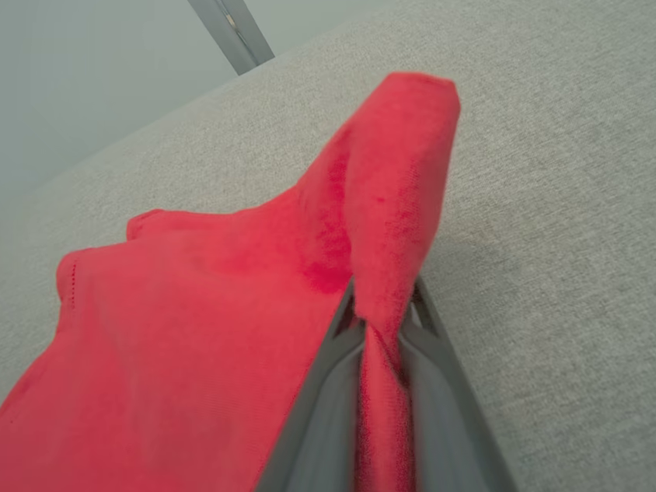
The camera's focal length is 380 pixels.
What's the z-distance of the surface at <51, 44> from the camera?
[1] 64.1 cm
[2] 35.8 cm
[1] 64.1 cm
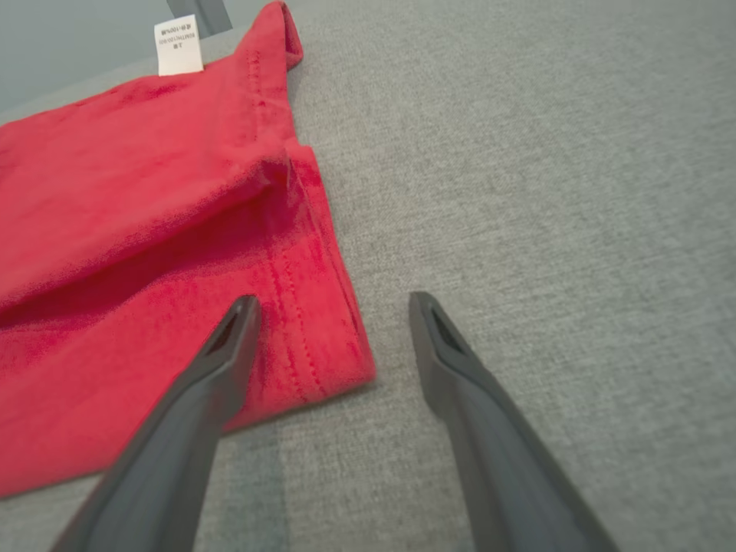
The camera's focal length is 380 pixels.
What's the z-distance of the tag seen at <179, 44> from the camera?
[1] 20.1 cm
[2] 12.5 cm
[1] 20.1 cm
